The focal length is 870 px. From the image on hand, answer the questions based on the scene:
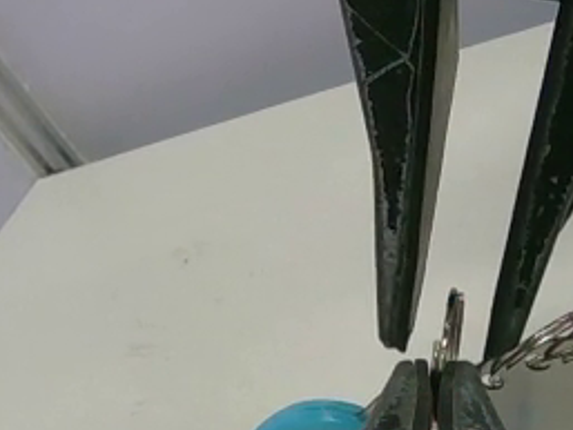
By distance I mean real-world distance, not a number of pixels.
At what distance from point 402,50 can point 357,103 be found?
52.8 centimetres

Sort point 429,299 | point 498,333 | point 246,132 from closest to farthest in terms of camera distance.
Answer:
1. point 498,333
2. point 429,299
3. point 246,132

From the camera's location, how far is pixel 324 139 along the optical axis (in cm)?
64.1

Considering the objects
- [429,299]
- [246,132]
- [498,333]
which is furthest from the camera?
[246,132]

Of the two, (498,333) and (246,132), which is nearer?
(498,333)

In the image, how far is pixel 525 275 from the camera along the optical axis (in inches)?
5.71

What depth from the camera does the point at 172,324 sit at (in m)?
0.549

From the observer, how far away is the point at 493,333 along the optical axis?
6.04 inches

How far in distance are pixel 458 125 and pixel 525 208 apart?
1.429ft

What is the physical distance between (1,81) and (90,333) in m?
0.354

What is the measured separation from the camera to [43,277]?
0.687 meters

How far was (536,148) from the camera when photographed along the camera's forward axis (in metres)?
0.135

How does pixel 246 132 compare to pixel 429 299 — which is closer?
pixel 429 299

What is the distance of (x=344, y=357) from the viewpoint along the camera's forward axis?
446 mm

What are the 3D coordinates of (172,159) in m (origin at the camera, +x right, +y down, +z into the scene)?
(-0.089, -0.044, 0.741)

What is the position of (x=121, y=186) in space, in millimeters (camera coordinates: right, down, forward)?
(-131, -22, 750)

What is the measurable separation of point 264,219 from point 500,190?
0.172 m

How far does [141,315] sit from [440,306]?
0.719 feet

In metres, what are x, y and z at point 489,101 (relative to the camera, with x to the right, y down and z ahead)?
(0.134, -0.076, 0.569)

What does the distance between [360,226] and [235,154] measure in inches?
7.44

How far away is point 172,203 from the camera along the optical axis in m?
0.677

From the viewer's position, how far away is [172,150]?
2.470ft

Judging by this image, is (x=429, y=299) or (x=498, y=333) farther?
(x=429, y=299)
